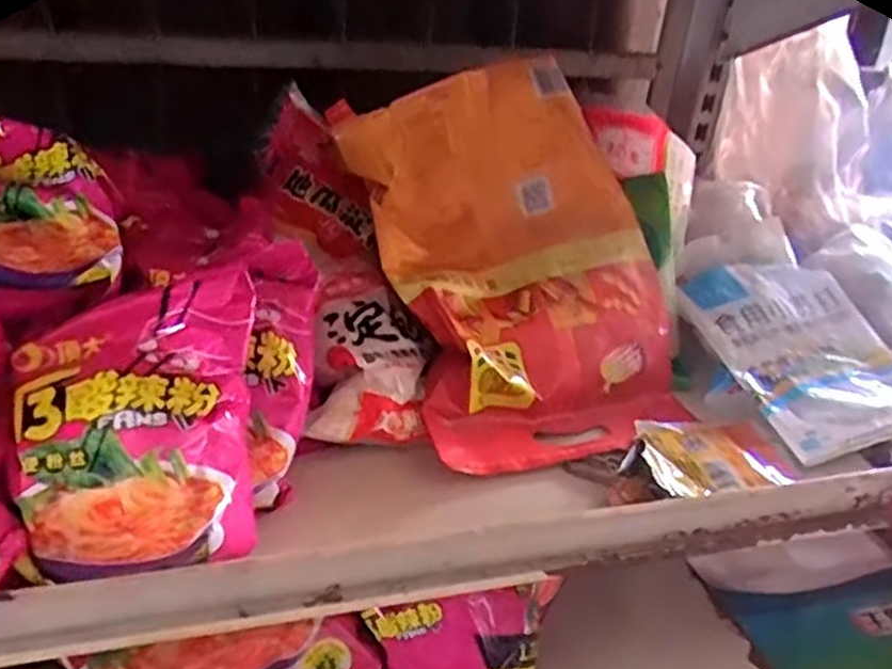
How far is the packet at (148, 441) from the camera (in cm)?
38.5
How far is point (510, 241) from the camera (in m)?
0.51
